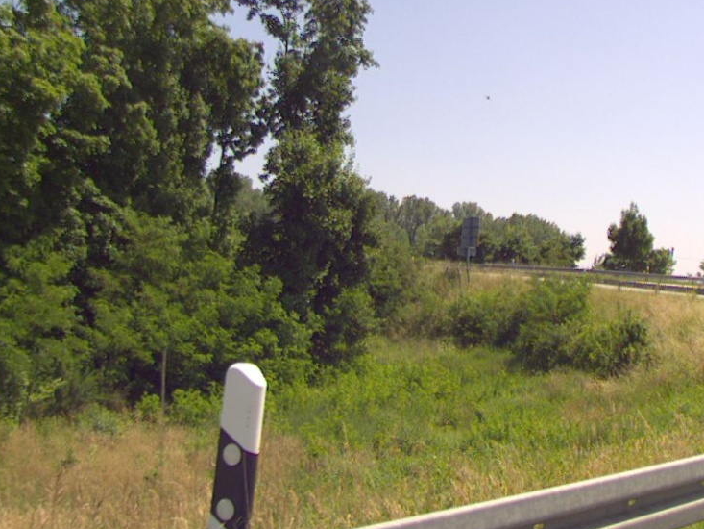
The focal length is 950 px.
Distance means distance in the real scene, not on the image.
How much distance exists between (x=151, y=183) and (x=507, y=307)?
2225 centimetres

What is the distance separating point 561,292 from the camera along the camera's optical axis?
50.0m

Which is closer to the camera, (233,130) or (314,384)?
(314,384)

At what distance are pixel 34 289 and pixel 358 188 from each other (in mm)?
12882

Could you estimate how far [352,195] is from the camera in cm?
3779

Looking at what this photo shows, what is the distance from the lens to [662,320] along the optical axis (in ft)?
136

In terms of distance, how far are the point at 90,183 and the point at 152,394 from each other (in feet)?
25.1

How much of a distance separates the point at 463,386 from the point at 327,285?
7.52 metres

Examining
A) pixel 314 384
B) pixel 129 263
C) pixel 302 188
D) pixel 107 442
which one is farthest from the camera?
pixel 314 384

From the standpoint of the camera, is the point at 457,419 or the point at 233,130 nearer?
the point at 457,419

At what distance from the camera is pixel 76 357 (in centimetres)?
2864

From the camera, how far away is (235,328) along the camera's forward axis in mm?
36445

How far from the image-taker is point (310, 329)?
3732 centimetres

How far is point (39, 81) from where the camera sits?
2940 cm

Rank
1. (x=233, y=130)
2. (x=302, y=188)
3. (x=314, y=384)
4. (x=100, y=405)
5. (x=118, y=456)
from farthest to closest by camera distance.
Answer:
1. (x=233, y=130)
2. (x=314, y=384)
3. (x=302, y=188)
4. (x=100, y=405)
5. (x=118, y=456)

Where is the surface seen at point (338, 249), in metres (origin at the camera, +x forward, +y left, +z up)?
(41.04, 0.53, 0.61)

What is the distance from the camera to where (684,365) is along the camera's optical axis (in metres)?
33.4

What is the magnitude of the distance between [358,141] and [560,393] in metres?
12.9

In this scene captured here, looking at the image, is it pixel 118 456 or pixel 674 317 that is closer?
pixel 118 456

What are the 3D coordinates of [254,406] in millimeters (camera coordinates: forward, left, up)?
(32747, 3318, -4687)

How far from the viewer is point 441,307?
61.8m

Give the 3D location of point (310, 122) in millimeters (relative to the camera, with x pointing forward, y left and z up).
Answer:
(41259, 1741, 5840)

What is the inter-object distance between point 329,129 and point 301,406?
39.3 feet
